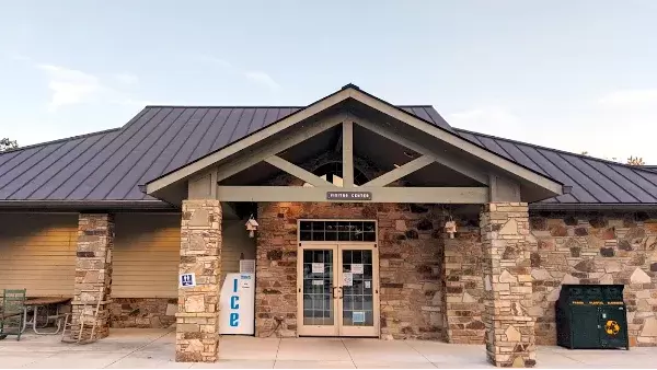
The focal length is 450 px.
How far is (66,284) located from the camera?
1022 cm

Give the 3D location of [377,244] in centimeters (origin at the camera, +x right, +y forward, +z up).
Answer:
(103, 960, -126)

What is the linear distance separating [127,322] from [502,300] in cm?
793

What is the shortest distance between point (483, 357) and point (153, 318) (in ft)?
23.0

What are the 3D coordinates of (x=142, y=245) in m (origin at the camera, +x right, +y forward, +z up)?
(-4.30, 10.52, -1.41)

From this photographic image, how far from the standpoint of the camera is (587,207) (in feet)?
27.9

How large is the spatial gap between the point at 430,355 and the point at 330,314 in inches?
97.5

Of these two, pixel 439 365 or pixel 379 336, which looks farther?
pixel 379 336

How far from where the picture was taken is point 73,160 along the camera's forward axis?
10219 millimetres

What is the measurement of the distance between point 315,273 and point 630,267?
619 cm

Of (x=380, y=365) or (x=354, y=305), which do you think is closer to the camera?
(x=380, y=365)

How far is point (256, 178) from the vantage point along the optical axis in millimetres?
9156

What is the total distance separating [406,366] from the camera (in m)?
6.85

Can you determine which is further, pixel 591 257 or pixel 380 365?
pixel 591 257

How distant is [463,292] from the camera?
8.91m

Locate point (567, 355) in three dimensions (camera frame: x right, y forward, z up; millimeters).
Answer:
(4063, 7723, -2892)

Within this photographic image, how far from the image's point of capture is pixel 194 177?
23.5 ft

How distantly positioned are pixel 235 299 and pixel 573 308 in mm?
6553

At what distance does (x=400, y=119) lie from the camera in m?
6.82

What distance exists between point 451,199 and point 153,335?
656cm

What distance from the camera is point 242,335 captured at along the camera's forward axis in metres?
9.46
